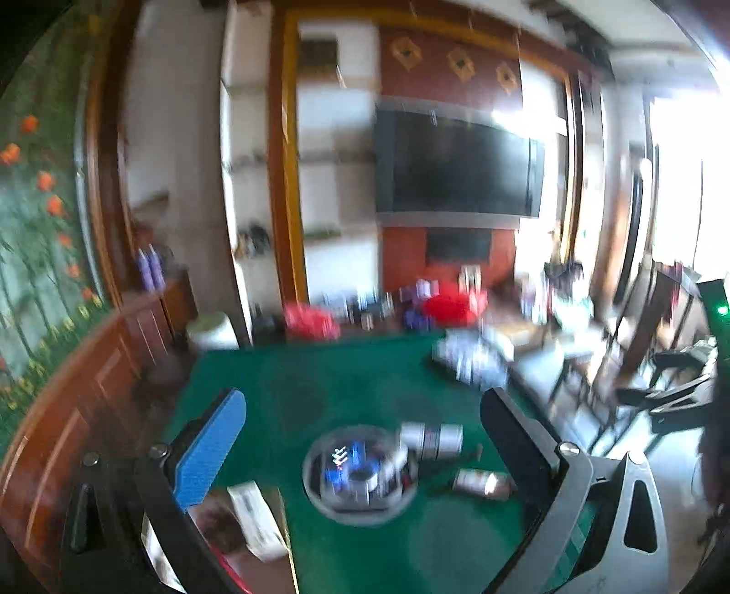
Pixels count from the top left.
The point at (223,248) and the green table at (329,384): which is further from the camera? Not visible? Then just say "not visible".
The point at (223,248)

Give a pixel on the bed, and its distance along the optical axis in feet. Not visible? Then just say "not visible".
not visible

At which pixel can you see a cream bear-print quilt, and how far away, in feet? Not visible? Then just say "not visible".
not visible

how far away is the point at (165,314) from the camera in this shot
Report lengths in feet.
~4.2 ft

